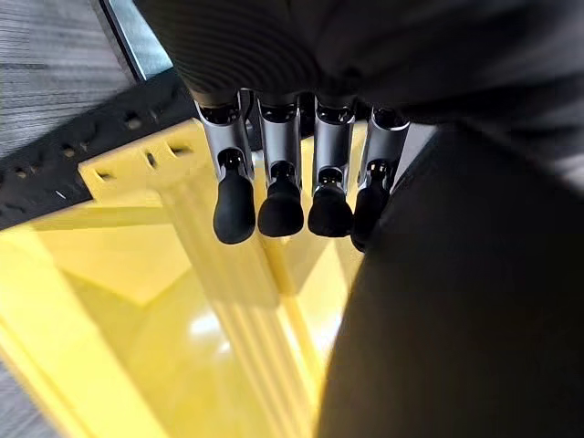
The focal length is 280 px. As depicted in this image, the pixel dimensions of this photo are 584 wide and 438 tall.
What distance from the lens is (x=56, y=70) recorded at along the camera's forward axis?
556 mm

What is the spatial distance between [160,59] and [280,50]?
0.889 m

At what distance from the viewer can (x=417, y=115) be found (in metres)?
0.070

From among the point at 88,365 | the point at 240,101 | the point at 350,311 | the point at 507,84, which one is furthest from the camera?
the point at 88,365

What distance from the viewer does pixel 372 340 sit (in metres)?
0.061

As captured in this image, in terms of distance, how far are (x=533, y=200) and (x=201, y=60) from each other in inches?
3.01

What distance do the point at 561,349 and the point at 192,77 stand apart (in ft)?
0.307

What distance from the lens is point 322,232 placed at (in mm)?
116

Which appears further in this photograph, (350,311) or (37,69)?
(37,69)

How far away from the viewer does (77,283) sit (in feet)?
1.122

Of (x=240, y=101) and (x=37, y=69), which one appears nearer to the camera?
(x=240, y=101)

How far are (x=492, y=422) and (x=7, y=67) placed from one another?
76.9 cm

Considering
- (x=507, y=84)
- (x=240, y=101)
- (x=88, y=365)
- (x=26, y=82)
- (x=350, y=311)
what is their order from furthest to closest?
1. (x=26, y=82)
2. (x=88, y=365)
3. (x=240, y=101)
4. (x=350, y=311)
5. (x=507, y=84)

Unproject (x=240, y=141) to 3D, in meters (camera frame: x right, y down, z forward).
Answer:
(-0.022, -0.036, 0.111)

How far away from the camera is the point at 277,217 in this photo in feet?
0.365

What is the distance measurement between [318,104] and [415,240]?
2.77 inches

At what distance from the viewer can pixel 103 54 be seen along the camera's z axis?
2.108 ft

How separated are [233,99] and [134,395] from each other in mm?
427

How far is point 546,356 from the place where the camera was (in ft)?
0.126

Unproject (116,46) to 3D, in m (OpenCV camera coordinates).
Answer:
(-0.426, -0.441, 0.669)

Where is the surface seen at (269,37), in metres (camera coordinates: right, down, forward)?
(-0.006, -0.041, 0.060)

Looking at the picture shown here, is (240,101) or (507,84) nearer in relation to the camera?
(507,84)

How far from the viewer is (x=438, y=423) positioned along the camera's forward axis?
4.4cm
